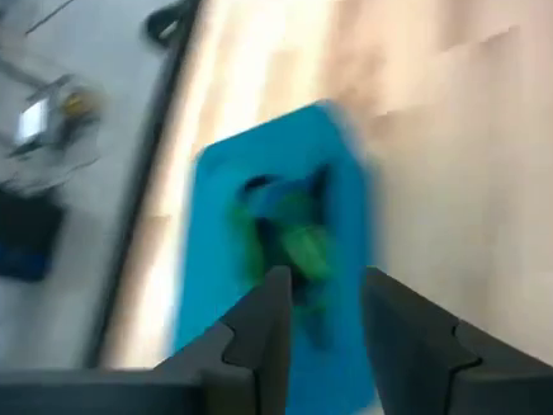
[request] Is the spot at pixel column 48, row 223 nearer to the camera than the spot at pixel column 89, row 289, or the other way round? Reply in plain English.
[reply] In the comparison between the spot at pixel column 89, row 289 and the spot at pixel column 48, row 223, the closer to the camera is the spot at pixel column 89, row 289.
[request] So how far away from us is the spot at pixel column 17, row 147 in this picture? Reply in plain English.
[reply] Along the camera's viewing axis, the spot at pixel column 17, row 147 is 3.16 m out.
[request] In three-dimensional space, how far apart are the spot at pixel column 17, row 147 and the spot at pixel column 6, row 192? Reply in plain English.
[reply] The real-world distance between the spot at pixel column 17, row 147 and the spot at pixel column 6, row 192 is approximately 0.98 m.
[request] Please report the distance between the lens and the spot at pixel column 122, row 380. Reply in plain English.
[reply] Relative to the camera, the spot at pixel column 122, row 380 sits at a depth of 0.04 m.
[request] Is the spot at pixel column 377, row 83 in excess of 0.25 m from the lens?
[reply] yes
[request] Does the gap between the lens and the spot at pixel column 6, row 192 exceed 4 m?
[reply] no
